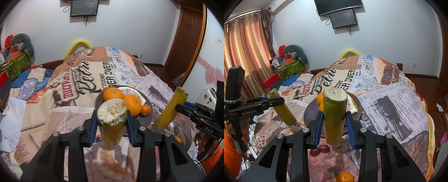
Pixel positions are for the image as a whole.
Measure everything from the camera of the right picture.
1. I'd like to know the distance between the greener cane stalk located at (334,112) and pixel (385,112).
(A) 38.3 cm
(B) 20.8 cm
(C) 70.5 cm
B
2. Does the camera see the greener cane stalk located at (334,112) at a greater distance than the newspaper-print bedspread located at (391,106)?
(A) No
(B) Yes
A
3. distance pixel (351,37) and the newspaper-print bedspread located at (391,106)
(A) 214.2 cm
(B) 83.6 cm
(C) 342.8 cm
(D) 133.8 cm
D
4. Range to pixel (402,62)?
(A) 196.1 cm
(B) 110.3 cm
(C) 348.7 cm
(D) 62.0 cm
B
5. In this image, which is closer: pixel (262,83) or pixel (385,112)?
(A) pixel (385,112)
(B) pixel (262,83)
A
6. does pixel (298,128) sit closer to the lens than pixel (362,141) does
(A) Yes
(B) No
B
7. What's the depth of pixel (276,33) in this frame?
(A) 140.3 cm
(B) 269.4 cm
A
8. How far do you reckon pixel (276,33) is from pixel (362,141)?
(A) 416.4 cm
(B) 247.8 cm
B
